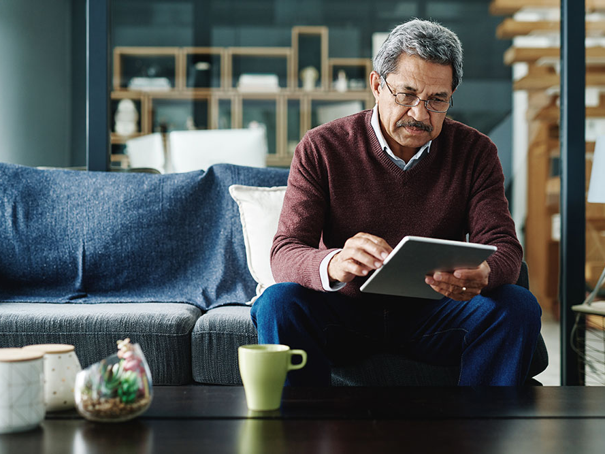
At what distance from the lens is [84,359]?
1.68m

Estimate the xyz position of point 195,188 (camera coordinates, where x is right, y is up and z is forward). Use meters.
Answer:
(-0.34, 0.12, 2.13)

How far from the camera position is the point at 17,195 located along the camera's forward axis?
81.9 inches

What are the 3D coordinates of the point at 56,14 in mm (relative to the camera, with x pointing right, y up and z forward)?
(-1802, 1553, 4931)

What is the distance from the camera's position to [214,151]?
2.60 m

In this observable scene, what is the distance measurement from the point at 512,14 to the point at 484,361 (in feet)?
12.4

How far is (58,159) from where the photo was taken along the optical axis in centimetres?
492

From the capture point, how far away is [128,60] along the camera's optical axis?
4985 millimetres

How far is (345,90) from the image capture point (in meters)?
4.91

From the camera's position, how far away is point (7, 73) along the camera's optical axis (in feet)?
16.2

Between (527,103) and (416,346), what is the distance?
3.24 m

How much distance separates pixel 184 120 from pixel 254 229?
3.18 meters

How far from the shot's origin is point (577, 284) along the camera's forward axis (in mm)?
2286

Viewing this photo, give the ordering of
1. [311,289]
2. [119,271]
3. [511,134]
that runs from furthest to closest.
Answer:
[511,134], [119,271], [311,289]

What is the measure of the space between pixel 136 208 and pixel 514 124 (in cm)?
304

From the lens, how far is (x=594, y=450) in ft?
2.60

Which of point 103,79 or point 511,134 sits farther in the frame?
point 511,134

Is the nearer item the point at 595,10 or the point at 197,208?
the point at 197,208

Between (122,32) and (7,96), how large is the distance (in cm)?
96

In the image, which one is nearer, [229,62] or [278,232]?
[278,232]

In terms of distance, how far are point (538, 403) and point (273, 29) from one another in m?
4.29

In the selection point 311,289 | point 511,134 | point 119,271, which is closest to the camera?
point 311,289

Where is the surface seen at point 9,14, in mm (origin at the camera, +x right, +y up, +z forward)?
(-2141, 1549, 4918)
